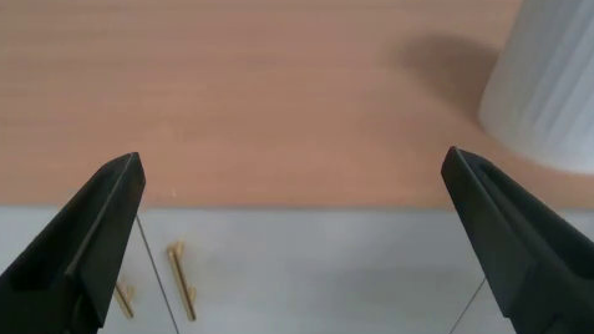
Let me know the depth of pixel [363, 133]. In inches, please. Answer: 17.3 inches.
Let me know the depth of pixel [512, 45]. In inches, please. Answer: 15.3 inches.
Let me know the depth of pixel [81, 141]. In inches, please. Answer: 16.2 inches.
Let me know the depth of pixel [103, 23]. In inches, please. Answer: 25.5 inches.
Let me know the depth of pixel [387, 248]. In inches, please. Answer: 16.5 inches.
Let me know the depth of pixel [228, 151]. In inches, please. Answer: 16.1 inches.
